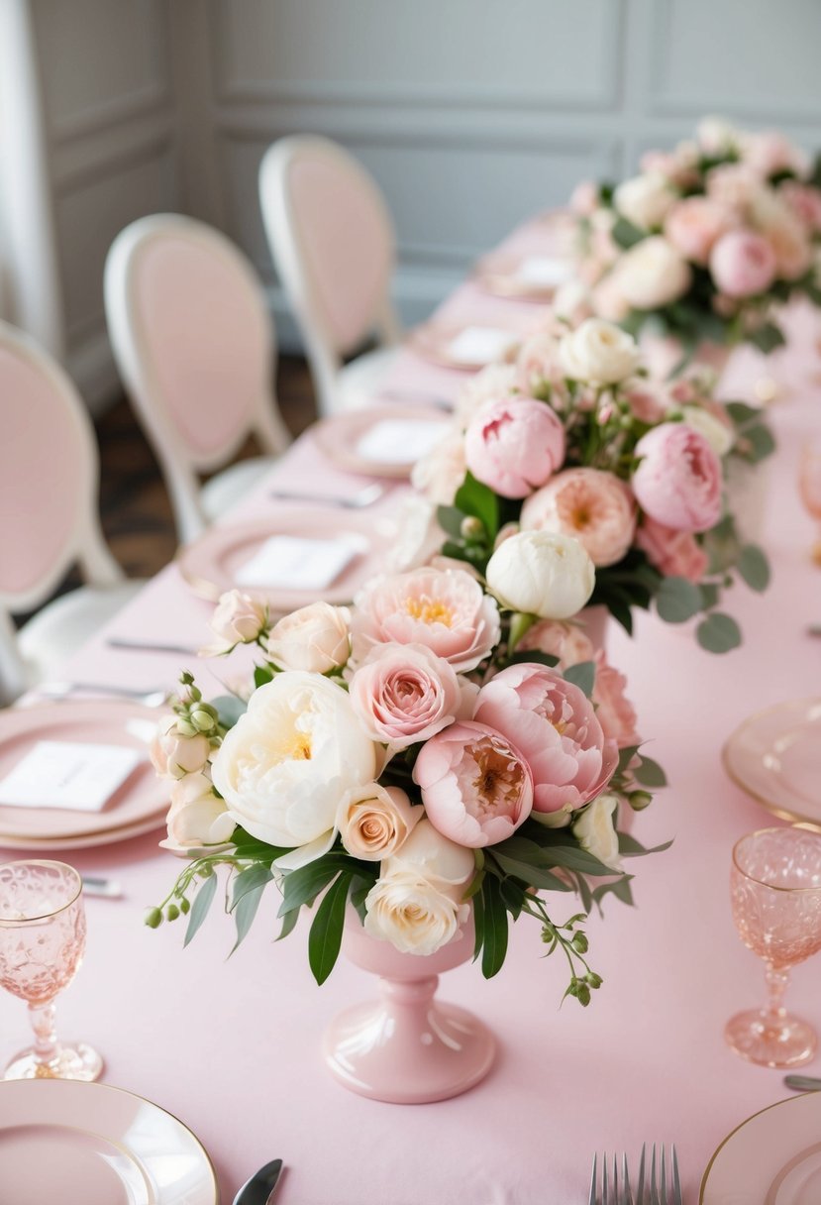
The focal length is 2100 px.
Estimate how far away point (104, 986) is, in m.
1.692
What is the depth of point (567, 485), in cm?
173.3
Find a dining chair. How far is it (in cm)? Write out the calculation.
Pixel: (194, 358)
Opposite edges: (162, 213), (225, 507)
Size in the image = sqrt((225 - 162)^2 + (507 - 213)^2) = 301 px
Physical size ≈ 43.2 cm
Distance from the camera = focal length * physical size / size in the image = 2100 * 43.2 / 301 = 301.4 cm
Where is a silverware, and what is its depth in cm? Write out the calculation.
Pixel: (334, 499)
Opposite edges: (268, 495), (380, 496)
Size in the image = sqrt((380 - 268)^2 + (496 - 495)^2) = 112 px
Physical size ≈ 13.5 cm
Distance from the camera = focal length * physical size / size in the image = 2100 * 13.5 / 112 = 253.1 cm
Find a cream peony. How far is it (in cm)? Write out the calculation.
Pixel: (294, 759)
Opposite edges: (262, 838), (325, 678)
Size in the image = sqrt((325 - 262)^2 + (838 - 678)^2) = 172 px
Physical size ≈ 11.8 cm
Distance from the camera = focal length * physical size / size in the image = 2100 * 11.8 / 172 = 144.1 cm
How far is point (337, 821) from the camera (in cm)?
142.2
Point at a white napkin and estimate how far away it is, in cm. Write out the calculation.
Pixel: (300, 562)
Opposite edges: (235, 575), (367, 546)
Size in the image = sqrt((367 - 235)^2 + (575 - 546)^2) = 135 px
Physical size ≈ 15.0 cm
Distance from the camera = focal length * physical size / size in the image = 2100 * 15.0 / 135 = 233.3 cm
